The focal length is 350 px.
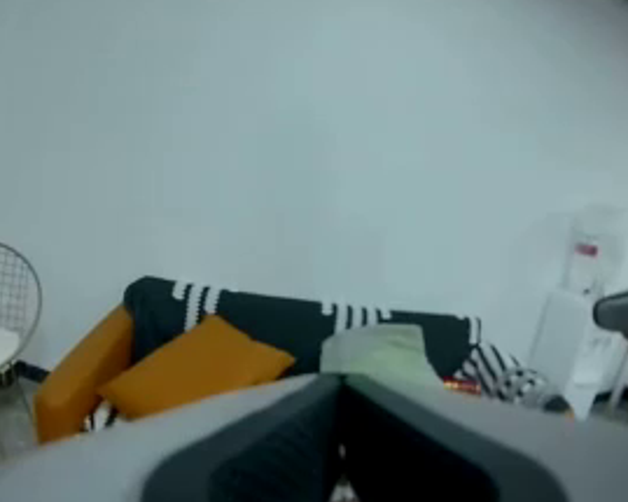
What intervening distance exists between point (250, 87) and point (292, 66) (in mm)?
210

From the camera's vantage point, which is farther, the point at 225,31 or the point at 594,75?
the point at 594,75

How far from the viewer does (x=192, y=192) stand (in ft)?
4.93

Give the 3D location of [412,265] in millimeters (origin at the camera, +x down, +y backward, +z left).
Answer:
(76, -1724, -489)

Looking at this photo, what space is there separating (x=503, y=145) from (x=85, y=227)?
2.10m

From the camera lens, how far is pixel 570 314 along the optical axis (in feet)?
5.66

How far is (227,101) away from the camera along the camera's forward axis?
55.84 inches

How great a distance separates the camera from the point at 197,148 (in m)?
1.46

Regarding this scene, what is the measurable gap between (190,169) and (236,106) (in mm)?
347

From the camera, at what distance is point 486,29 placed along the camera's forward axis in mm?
1454

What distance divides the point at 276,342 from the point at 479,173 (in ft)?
4.24

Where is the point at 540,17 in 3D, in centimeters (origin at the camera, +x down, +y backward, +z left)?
(-125.6, -146.1, -125.6)

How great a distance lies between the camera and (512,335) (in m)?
1.94

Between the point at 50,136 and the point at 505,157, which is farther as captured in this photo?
the point at 505,157

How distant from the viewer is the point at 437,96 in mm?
1521

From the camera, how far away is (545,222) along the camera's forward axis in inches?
69.88

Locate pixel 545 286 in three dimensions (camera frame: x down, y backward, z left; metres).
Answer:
(0.242, -1.886, -1.376)

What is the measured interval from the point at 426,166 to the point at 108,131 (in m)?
1.48

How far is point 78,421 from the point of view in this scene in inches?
35.85

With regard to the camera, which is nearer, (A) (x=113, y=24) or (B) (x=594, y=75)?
(A) (x=113, y=24)

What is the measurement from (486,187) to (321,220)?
2.884 feet
